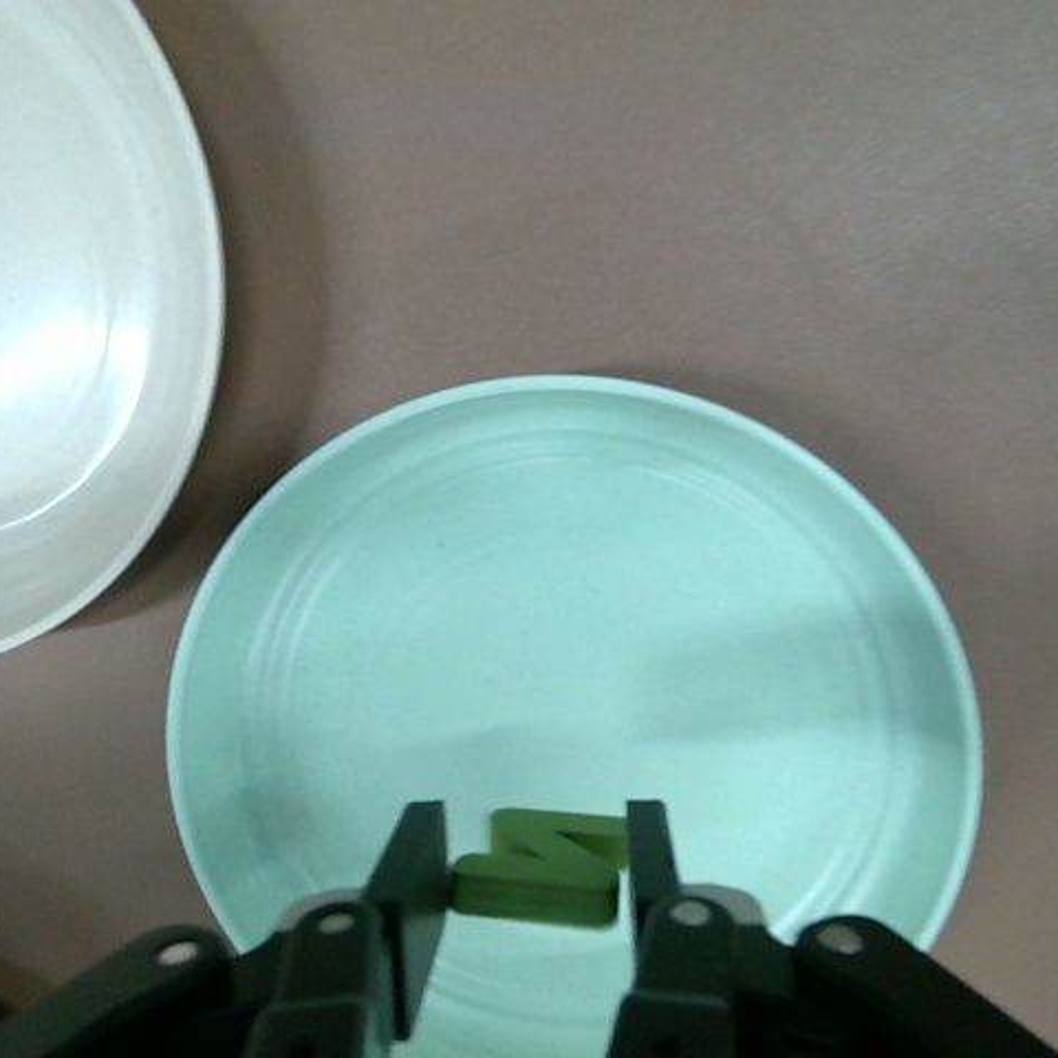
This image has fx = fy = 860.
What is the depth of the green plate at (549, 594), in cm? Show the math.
True size: about 18.7 cm
Edge pixels: (177, 663), (964, 660)
Apparent size = sqrt((964 - 177)^2 + (663 - 660)^2) = 787 px
Depth = focal length * true size / apparent size = 860 * 18.7 / 787 = 20.4 cm
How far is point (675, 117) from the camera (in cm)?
20.1
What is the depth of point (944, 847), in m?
0.206
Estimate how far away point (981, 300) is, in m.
0.204
